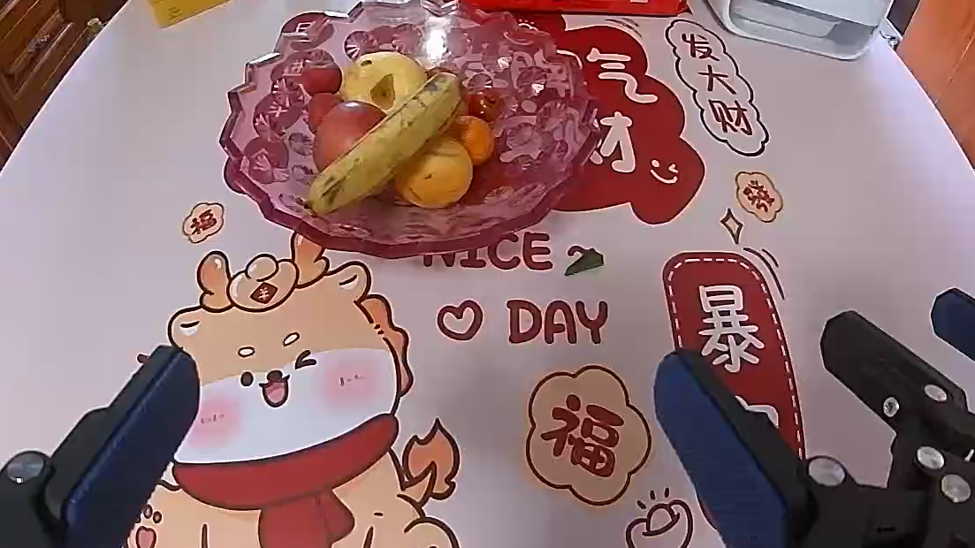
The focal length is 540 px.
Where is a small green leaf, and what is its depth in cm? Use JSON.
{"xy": [583, 262], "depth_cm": 38.0}
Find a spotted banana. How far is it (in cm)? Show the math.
Pixel: (393, 153)
Opposite edges: (316, 213), (460, 81)
Size in pixels = √((460 − 316)² + (213 − 81)²) = 195 px
Actual size ≈ 13.4 cm
Distance from the camera = focal length × actual size / size in pixels = 540 × 13.4 / 195 = 37.1 cm
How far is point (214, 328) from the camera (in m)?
0.35
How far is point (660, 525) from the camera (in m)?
0.26
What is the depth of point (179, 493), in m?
0.28
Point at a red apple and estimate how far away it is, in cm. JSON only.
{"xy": [349, 131], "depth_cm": 37.3}
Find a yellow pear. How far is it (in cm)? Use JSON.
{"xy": [380, 78], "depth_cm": 41.9}
